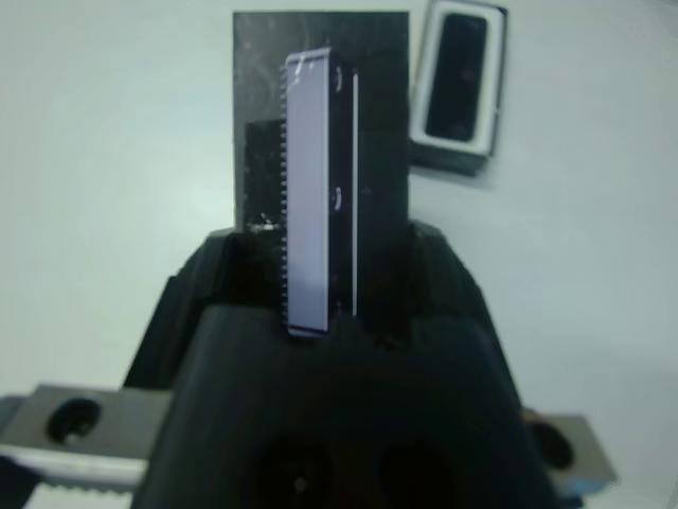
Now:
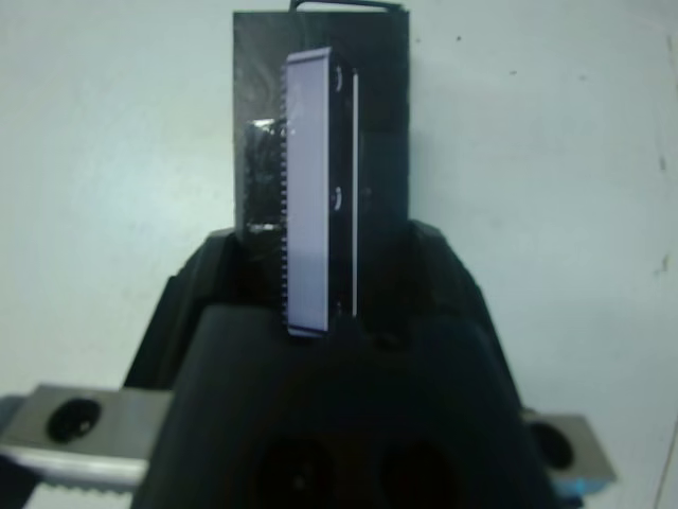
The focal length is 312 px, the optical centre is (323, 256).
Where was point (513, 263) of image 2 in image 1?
[583, 196]
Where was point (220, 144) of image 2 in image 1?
hidden
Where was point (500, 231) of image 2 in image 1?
[573, 172]
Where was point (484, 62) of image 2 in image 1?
[561, 57]
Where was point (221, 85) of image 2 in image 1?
hidden
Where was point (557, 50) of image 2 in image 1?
[614, 56]
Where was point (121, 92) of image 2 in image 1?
hidden
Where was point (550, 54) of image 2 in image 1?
[609, 58]
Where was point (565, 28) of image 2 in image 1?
[620, 42]
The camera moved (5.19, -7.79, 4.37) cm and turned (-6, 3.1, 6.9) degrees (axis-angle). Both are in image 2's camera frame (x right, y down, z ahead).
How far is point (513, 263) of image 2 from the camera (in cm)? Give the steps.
In image 1: (583, 196)
Lens distortion: small
With the camera's turn undone = (583, 196) rotated by (6, -3.1, -6.9) degrees = (552, 135)
Shift in y = 135 − 263 = -128 px
Pixels from centre = 135 − 256 = -121 px
Depth = (focal length × move down − pixels from centre × move ahead) ÷ shift = (312 × (-7.79) − (-121) × 4.37) ÷ (-128) = (-2430.48 − (-528.77)) ÷ (-128) = -1901.71 ÷ (-128) = 14.9 cm
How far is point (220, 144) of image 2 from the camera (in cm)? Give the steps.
In image 1: hidden, so can't triangulate
Depth ≈ 15.7 cm
